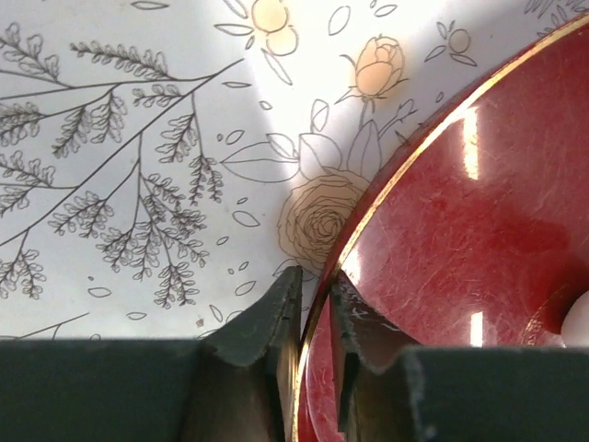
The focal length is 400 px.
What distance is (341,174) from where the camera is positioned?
14.0cm

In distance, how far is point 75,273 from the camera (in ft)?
0.451

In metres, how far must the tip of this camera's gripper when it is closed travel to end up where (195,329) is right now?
0.050

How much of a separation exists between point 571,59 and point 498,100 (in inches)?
1.19

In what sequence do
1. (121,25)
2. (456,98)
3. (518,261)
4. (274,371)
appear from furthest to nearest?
(518,261) > (456,98) > (121,25) > (274,371)

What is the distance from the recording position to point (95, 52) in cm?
11.5

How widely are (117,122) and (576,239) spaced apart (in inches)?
7.33

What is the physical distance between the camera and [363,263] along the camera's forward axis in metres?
0.146

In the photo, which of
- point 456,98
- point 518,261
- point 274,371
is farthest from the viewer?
point 518,261

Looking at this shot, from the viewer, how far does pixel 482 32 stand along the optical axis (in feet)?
0.426

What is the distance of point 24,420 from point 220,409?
20 millimetres

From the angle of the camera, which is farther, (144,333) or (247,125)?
(144,333)

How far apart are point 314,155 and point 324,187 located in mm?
12

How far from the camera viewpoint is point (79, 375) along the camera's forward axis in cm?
3.3

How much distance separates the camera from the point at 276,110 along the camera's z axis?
12.9cm

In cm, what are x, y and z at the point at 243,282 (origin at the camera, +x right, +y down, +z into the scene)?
(-1.9, 2.3, 14.9)

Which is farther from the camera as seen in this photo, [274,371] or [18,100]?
[18,100]

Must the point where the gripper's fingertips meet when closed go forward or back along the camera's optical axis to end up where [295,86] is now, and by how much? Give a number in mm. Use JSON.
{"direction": "back", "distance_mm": 22}

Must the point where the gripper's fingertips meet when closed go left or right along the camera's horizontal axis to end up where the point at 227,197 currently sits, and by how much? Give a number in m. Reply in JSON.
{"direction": "left", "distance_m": 0.030}

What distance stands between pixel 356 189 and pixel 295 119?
0.034m

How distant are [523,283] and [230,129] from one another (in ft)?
0.463

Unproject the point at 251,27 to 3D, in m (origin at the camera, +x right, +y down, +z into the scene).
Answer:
(-0.013, -0.058, 0.119)

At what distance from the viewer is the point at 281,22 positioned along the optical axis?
0.391ft

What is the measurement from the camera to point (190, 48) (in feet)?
0.388

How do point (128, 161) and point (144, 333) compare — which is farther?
point (144, 333)

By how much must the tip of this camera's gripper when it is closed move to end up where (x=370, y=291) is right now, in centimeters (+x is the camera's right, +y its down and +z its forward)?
(2.2, 0.7, 0.3)

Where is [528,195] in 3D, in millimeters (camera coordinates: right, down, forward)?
(94, -10, 153)
